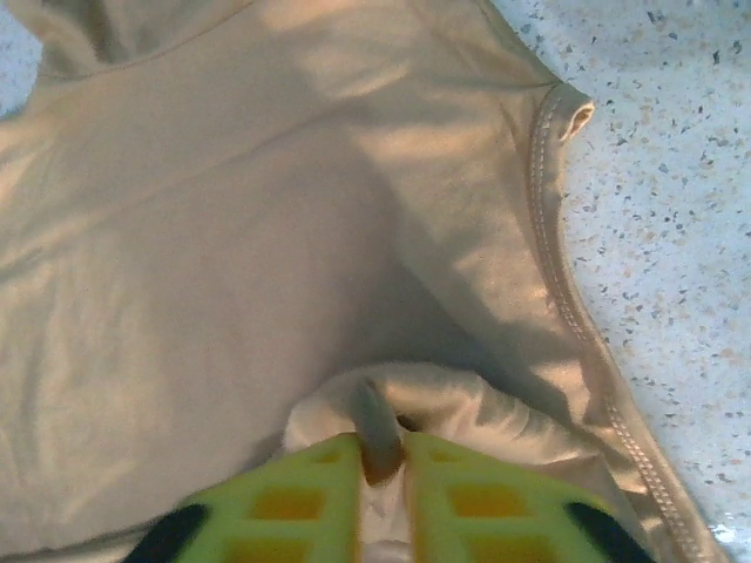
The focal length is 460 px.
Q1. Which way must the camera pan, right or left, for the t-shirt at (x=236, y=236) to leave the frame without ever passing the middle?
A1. Right.

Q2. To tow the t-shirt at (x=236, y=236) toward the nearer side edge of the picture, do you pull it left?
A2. Yes.

